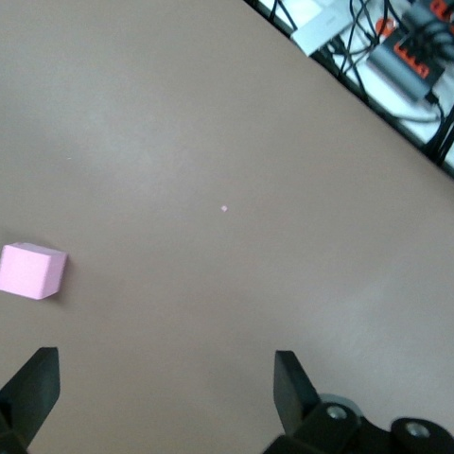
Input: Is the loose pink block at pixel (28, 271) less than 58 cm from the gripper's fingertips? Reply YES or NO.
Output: YES
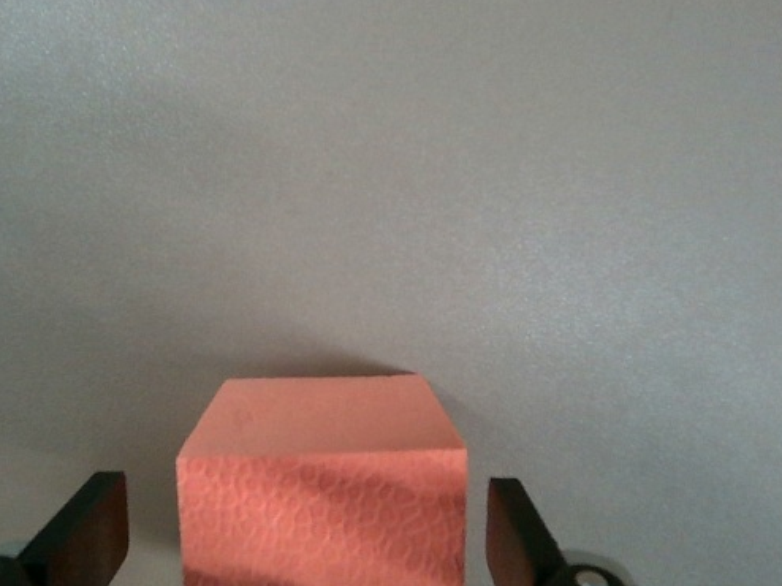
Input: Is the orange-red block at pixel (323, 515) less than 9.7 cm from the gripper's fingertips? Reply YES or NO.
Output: YES
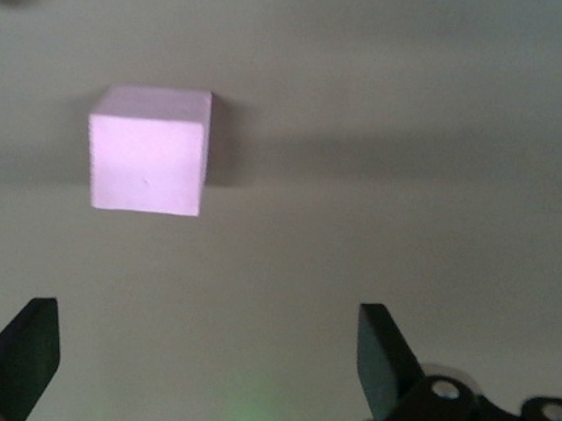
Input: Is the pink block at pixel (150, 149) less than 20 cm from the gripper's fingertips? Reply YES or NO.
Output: YES
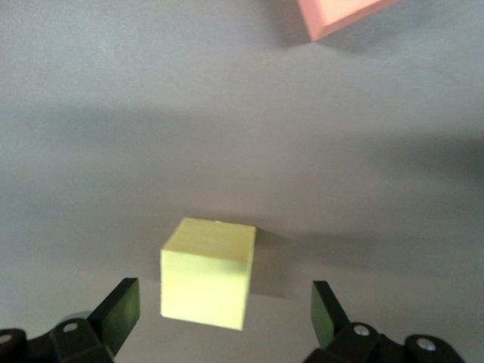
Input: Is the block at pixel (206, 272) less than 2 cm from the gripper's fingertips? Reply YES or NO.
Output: NO
